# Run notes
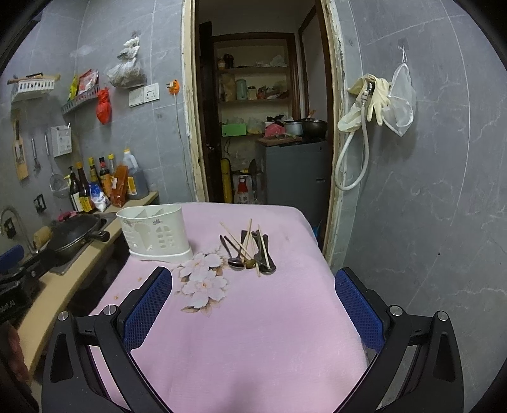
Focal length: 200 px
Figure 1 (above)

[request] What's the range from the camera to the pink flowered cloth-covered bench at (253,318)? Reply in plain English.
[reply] I'd estimate 29.2cm.
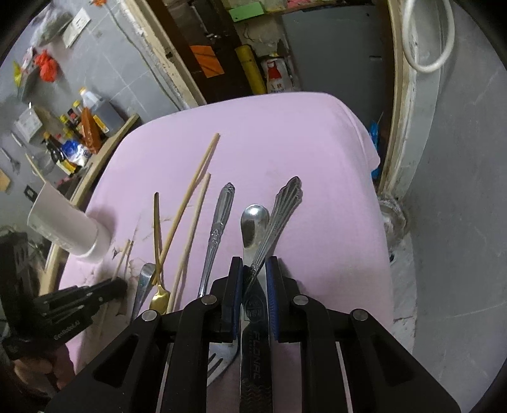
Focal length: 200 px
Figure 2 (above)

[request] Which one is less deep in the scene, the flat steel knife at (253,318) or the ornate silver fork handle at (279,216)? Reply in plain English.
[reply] Looks like the flat steel knife.
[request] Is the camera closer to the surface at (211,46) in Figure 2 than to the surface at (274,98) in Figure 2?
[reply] no
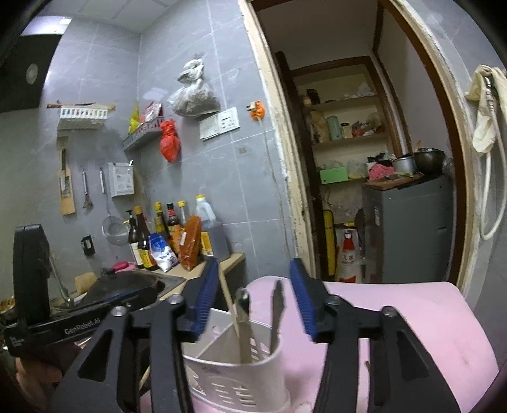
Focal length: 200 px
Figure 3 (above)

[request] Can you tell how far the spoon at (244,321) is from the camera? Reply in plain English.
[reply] The spoon at (244,321) sits about 17.4cm away.
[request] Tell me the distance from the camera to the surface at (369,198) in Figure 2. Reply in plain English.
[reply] Close to 14.1cm.
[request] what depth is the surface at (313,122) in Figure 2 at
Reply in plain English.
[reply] Looks like 19.8cm.
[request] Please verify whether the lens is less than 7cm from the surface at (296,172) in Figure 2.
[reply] no
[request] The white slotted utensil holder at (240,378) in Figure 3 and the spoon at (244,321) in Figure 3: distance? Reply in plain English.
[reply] About 6.4cm, straight-line.
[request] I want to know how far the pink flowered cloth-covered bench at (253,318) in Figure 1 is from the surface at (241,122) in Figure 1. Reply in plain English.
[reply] 207.9cm
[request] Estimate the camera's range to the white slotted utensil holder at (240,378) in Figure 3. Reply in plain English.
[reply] 11.6cm from the camera.
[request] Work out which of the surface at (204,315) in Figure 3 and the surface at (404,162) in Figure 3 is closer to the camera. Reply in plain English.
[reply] That's the surface at (204,315) in Figure 3.
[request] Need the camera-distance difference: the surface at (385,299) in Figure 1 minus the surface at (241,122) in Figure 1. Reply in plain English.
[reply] Close to -133.9cm.
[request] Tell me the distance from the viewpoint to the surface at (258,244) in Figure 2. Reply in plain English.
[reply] It's about 13.9cm away.
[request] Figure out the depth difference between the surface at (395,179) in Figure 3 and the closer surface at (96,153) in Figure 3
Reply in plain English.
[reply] by 15.7cm
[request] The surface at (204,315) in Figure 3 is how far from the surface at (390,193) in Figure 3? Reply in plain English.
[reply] I'd say 98.4cm.
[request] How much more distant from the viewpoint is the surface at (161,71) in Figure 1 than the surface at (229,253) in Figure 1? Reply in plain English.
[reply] The surface at (161,71) in Figure 1 is 20.1cm farther back.
